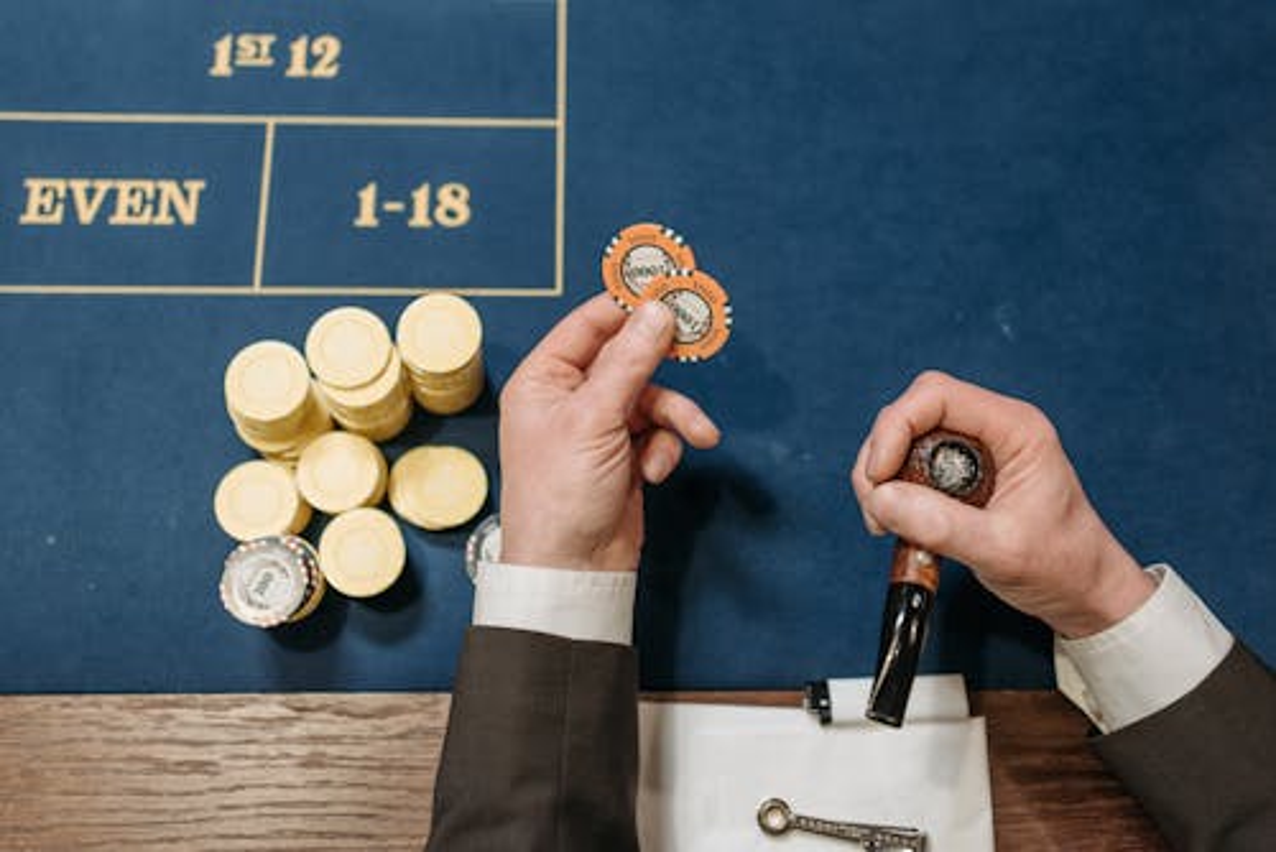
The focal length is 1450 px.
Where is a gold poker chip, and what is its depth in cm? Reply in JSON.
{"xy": [644, 261], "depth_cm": 66.8}
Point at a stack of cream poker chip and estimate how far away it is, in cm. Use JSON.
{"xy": [358, 373], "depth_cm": 68.4}
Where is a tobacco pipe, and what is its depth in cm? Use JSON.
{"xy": [922, 565], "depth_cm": 60.5}
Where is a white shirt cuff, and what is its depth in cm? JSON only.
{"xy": [1142, 656], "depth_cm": 61.2}
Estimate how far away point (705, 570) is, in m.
0.723
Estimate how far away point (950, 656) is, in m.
0.712
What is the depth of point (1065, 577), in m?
0.604
